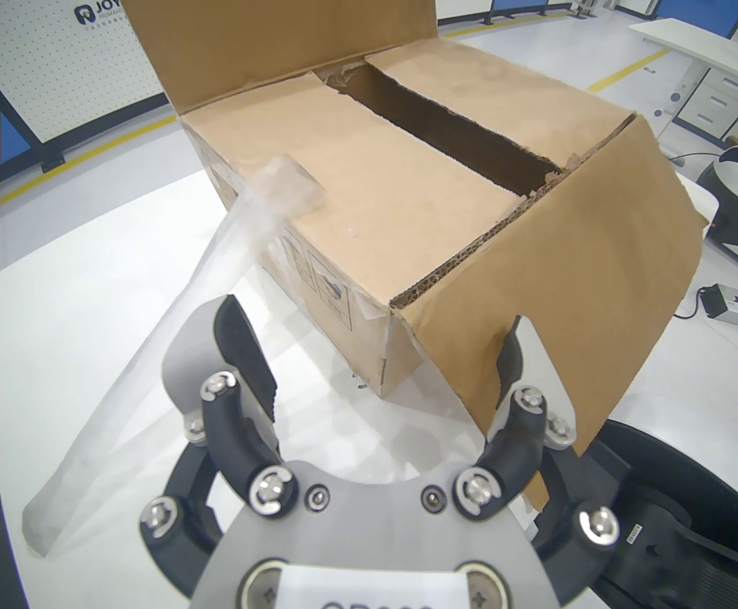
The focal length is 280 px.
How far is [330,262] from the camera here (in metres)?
0.135

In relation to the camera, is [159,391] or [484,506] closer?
[484,506]

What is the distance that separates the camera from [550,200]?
14.9 centimetres

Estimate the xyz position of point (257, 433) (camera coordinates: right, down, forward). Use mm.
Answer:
(-35, 38, 79)

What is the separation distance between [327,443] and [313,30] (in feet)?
1.209

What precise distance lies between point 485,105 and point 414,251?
19.5 centimetres

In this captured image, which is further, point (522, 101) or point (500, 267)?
point (522, 101)

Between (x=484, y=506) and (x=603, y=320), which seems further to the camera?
(x=603, y=320)

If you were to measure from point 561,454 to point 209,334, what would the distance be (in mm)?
115

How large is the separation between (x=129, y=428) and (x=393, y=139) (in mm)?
329

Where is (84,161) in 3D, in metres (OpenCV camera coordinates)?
(-1.690, -0.828, 1.459)

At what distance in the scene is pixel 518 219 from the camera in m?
0.140

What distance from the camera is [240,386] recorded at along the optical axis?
81 mm

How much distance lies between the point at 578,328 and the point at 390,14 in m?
0.342

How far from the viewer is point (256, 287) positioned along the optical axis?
315 millimetres

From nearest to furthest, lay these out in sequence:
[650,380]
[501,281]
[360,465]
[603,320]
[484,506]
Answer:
[484,506], [501,281], [603,320], [360,465], [650,380]

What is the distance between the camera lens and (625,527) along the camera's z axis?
0.448 m

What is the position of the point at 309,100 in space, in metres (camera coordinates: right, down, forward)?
(-0.054, -0.166, 0.217)

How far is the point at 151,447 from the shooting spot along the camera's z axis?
0.748ft

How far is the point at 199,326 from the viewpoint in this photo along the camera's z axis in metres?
0.091

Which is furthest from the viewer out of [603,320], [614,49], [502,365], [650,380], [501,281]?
[614,49]

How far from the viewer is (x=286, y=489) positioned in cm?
5.8

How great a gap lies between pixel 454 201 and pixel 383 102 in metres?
0.234
